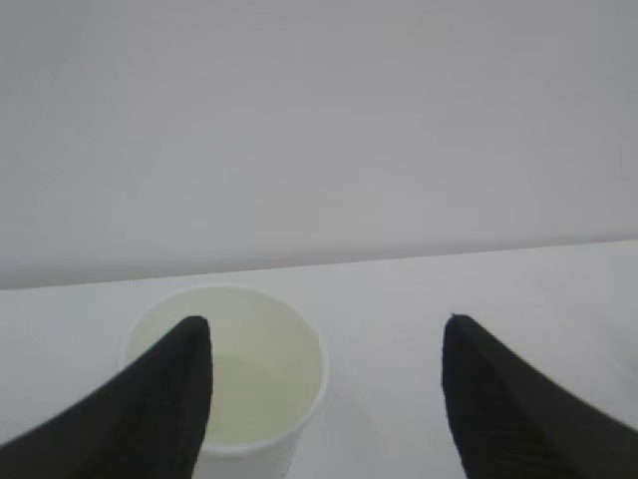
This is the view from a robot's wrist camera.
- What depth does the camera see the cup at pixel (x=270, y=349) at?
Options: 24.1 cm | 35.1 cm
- 24.1 cm
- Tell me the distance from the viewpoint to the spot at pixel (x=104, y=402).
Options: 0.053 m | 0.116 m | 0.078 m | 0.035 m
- 0.078 m
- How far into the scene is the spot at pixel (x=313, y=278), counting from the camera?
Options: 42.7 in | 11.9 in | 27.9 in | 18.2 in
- 18.2 in
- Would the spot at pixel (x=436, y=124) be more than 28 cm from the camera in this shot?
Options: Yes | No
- Yes
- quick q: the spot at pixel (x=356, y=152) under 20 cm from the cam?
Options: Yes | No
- No
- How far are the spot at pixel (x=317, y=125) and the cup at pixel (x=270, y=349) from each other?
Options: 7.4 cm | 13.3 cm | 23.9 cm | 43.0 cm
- 23.9 cm
